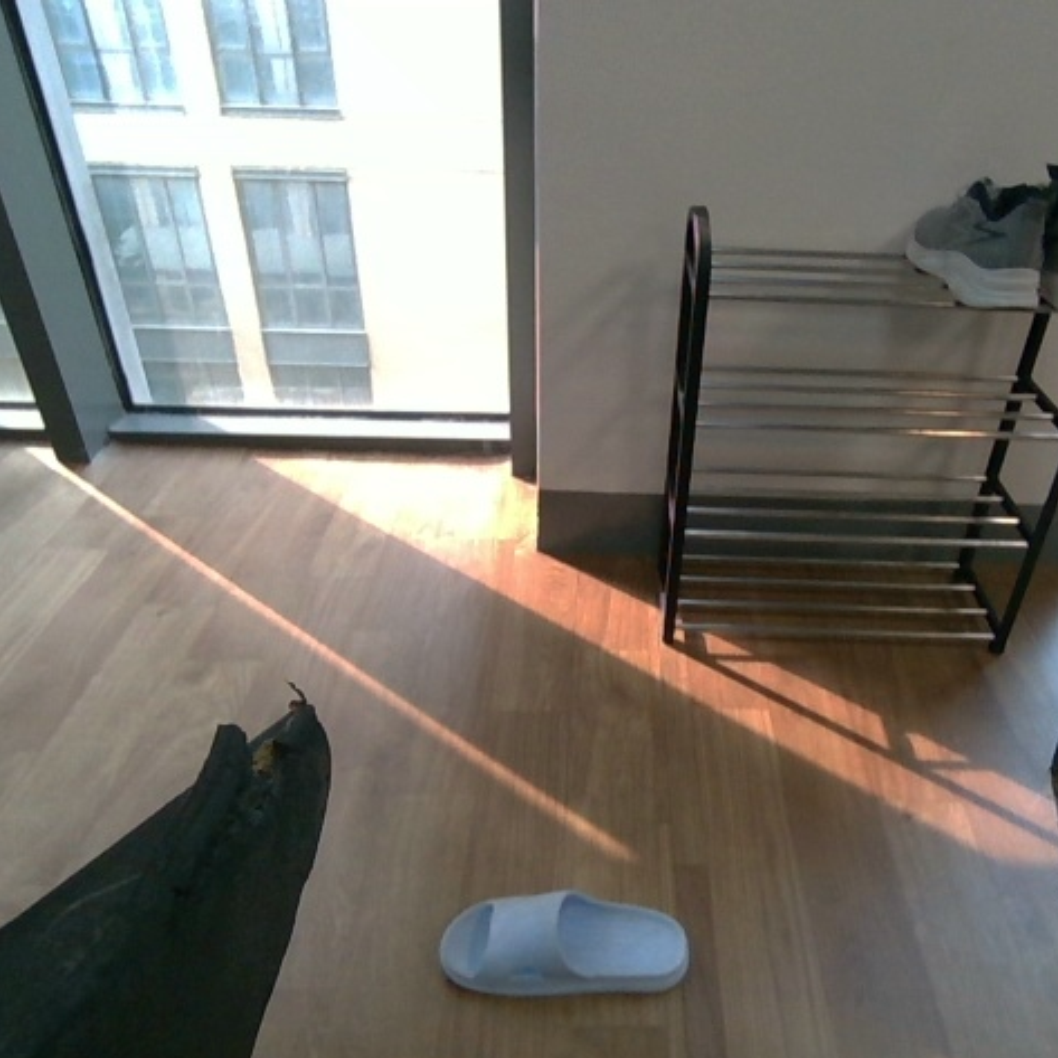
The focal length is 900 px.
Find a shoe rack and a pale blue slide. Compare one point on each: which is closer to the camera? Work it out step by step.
Shoe rack: at (929, 580), depth ~ 131.5 cm
Pale blue slide: at (562, 940), depth ~ 80.0 cm
Comparison: 80.0 < 131.5
Answer: pale blue slide
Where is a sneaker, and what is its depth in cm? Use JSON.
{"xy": [978, 240], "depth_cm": 91.5}
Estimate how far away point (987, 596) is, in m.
1.25
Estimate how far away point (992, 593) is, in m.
1.27
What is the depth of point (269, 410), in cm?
171.6
